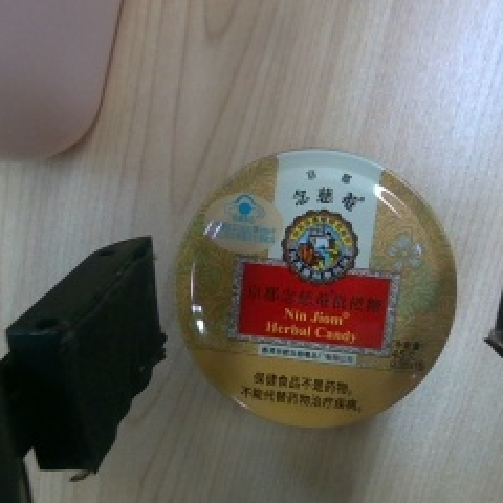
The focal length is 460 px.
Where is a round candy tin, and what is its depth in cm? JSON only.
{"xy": [315, 277], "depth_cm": 11.2}
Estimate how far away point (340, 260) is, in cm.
11.1
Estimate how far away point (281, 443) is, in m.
0.142
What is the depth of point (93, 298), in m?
0.073
